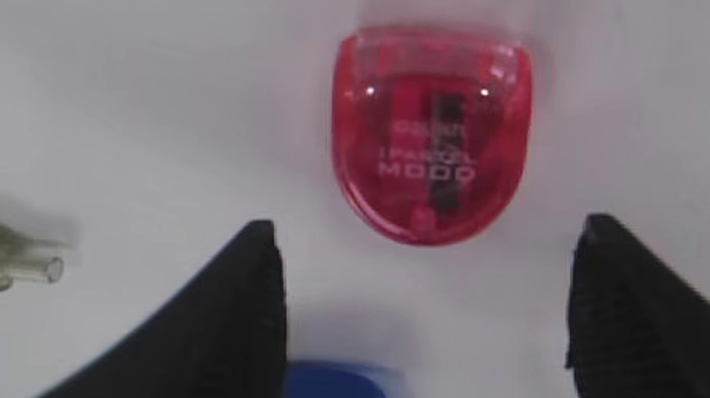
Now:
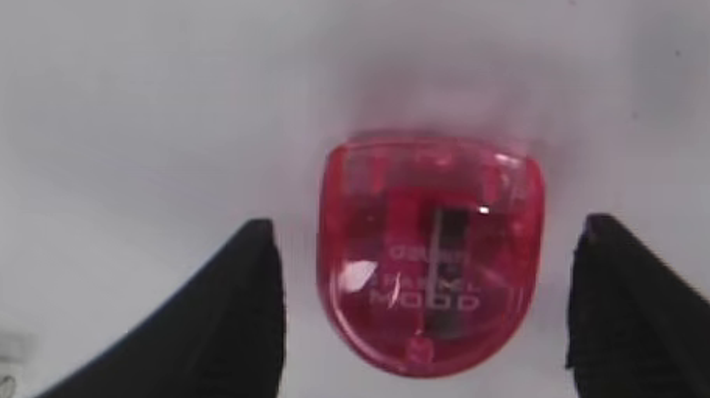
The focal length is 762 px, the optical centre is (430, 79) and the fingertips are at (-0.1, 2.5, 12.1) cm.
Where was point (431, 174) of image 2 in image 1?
[432, 62]
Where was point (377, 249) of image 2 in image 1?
[384, 125]
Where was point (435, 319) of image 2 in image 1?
[436, 190]
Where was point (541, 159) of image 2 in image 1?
[530, 49]
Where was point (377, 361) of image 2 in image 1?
[386, 230]
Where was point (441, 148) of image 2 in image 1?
[441, 38]
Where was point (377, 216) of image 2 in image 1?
[384, 98]
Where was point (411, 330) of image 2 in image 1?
[416, 200]
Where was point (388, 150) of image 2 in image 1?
[394, 40]
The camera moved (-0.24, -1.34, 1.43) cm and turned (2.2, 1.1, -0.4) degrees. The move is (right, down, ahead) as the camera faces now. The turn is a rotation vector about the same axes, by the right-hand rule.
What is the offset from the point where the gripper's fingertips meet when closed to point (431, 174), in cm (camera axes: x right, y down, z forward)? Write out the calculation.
Match in image 1: (432, 62)
Lens distortion: small
Corrected for the turn = (432, 62) rotated by (-2.2, -1.1, 0.4) degrees = (417, 91)
Parallax in y = 91 - 174 = -83 px
Pixels from centre = 91 - 79 = 12 px
Depth = (focal length · move down - pixels from centre · move ahead) / parallax = (762 · (-1.34) - 12 · 1.43) / (-83) = (-1021.08 - 17.16) / (-83) = -1038.24 / (-83) = 12.5 cm
Right of the camera = (x - centre x) · depth / focal length = (431 - 430) · 12.5 / 762 = 0.0 cm
Down from the camera = (y - centre y) · depth / focal length = (174 - 79) · 12.5 / 762 = 1.6 cm
From the fingertips = (right, down, depth) - fingertips = (0.0, 1.6, 12.5) - (-0.1, 2.5, 12.1) = (0.1, -0.9, 0.4) cm
Between the fingers? maybe
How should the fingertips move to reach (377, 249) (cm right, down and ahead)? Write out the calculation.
Match in image 1: (384, 125)
Lens distortion: small
Corrected for the turn = (384, 125) rotated by (-2.2, -1.1, 0.4) degrees = (369, 154)
Parallax in y = 154 - 249 = -95 px
Pixels from centre = 154 - 79 = 75 px
Depth = (focal length · move down - pixels from centre · move ahead) / parallax = (762 · (-1.34) - 75 · 1.43) / (-95) = (-1021.08 - 107.25) / (-95) = -1128.33 / (-95) = 11.9 cm
Right of the camera = (x - centre x) · depth / focal length = (377 - 430) · 11.9 / 762 = -0.8 cm
Down from the camera = (y - centre y) · depth / focal length = (249 - 79) · 11.9 / 762 = 2.7 cm
From the fingertips = (right, down, depth) - fingertips = (-0.8, 2.7, 11.9) - (-0.1, 2.5, 12.1) = (-0.7, 0.2, -0.2) cm
Between the fingers? yes
